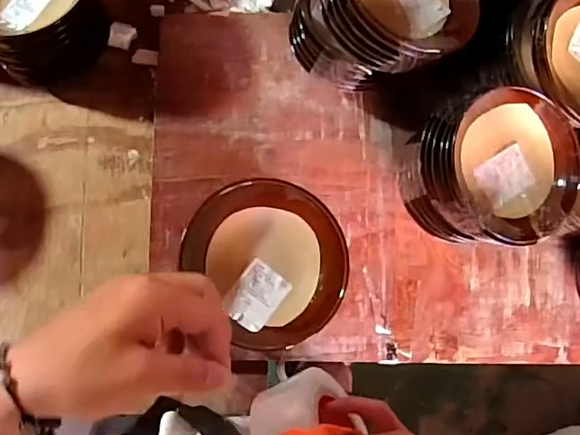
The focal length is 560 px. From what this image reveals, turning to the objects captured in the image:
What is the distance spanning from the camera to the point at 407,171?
72.1 centimetres

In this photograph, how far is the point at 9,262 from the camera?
0.723 metres

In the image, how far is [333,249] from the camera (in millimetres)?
555

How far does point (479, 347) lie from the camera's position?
79.2 centimetres

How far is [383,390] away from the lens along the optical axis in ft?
5.271

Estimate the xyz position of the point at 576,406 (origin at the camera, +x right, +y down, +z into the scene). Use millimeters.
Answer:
(987, 573, 1612)

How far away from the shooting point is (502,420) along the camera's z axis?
1546 millimetres

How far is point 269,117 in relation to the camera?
2.552ft

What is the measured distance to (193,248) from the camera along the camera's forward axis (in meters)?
0.516

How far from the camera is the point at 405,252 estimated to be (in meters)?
0.789
